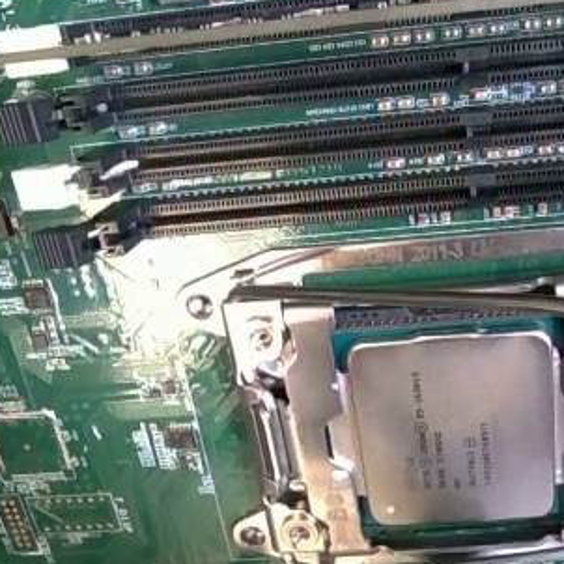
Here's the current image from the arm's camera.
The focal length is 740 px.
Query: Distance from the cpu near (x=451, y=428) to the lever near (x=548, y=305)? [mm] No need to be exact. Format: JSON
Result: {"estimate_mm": 31}
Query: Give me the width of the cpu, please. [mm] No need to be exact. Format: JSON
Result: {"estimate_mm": 39}
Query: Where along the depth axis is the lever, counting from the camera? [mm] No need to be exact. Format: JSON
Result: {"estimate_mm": 134}
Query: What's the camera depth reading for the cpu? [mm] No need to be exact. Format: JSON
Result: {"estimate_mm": 144}
